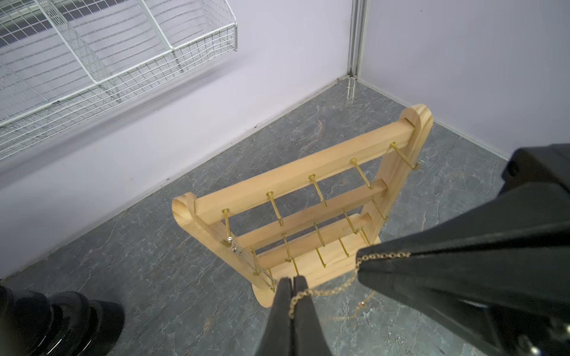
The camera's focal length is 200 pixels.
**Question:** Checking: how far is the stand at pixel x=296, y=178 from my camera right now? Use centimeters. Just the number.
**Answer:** 17.5

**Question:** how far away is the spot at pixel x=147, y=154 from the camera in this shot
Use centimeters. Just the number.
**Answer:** 53.0

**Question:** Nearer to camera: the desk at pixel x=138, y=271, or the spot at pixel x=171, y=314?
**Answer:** spot at pixel x=171, y=314

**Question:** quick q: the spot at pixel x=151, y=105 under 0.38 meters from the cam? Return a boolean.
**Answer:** False

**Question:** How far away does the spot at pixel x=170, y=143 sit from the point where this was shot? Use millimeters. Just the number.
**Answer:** 548

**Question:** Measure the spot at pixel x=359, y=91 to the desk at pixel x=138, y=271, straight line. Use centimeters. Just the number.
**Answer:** 76.6

